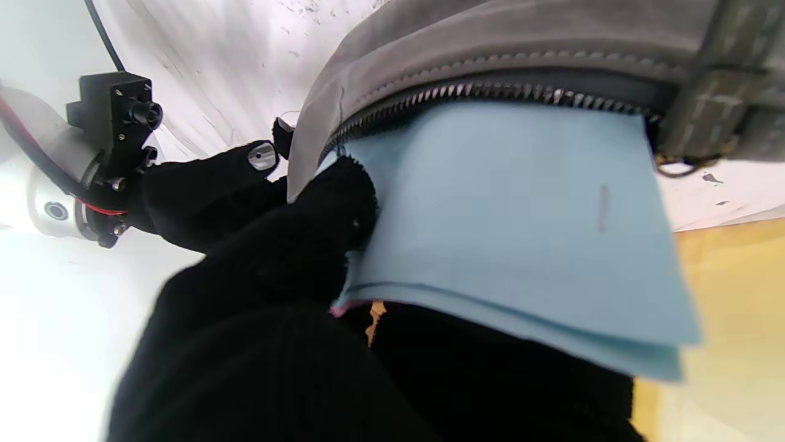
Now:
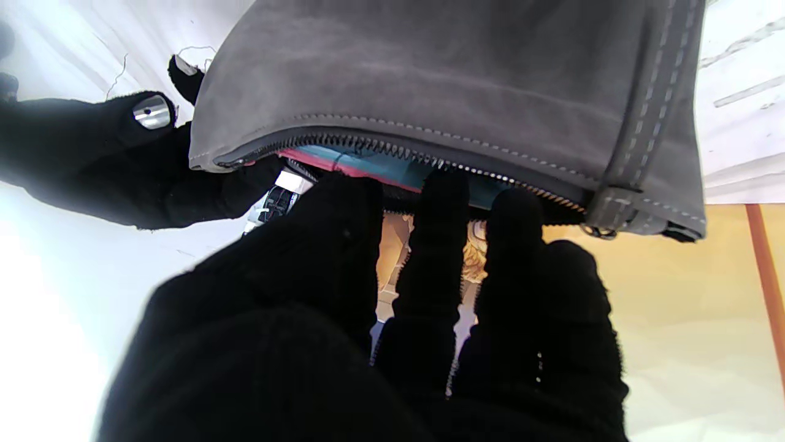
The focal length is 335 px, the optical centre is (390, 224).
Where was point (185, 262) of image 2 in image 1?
hidden
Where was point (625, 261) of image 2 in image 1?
[773, 285]
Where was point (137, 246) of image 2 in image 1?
hidden
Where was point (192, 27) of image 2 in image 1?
[278, 96]
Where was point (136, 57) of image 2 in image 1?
[235, 133]
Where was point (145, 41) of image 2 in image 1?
[242, 117]
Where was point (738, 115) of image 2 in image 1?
out of view
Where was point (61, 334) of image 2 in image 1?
hidden
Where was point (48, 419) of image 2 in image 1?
out of view
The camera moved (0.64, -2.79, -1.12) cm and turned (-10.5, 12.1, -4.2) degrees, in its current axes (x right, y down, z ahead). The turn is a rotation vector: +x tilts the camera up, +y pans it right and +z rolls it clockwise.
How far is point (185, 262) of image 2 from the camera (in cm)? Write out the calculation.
Same point in image 1: hidden, so can't triangulate
Depth ≈ 111.1 cm
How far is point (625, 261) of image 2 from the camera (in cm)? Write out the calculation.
Same point in image 1: (773, 285)
Lens distortion: too large to triangulate
Depth ≈ 42.3 cm
